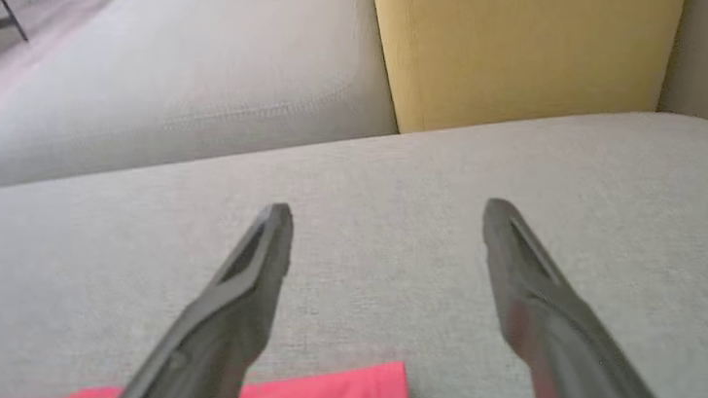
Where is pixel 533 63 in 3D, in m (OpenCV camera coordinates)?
(0.186, -0.140, 0.482)

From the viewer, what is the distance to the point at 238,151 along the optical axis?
1.937 feet

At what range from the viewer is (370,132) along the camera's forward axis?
611mm

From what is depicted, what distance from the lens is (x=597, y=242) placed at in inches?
11.32

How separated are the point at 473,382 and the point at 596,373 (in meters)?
0.18

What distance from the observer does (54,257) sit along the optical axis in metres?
0.36

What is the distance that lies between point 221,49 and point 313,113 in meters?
0.18

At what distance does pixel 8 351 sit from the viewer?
11.57 inches

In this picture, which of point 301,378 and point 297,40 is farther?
point 297,40

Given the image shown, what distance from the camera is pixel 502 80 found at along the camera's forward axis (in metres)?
0.49

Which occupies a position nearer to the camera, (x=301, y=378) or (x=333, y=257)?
(x=301, y=378)

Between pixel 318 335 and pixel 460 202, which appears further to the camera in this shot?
pixel 460 202

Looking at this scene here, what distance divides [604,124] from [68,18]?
2.55 metres

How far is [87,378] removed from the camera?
270mm

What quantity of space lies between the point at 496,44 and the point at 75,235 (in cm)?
40.9

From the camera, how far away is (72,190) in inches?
17.46

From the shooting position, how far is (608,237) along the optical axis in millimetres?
290

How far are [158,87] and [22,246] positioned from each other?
305 millimetres

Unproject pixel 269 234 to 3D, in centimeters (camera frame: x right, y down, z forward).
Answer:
(-1.7, 0.7, 10.0)

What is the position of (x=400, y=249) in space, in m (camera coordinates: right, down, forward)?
(0.030, 0.032, 0.306)

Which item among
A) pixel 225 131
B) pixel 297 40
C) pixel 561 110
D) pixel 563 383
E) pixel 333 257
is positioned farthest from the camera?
pixel 297 40

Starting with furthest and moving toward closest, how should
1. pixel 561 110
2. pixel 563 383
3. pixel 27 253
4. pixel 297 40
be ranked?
pixel 297 40, pixel 561 110, pixel 27 253, pixel 563 383

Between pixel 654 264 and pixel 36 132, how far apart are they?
0.68 m
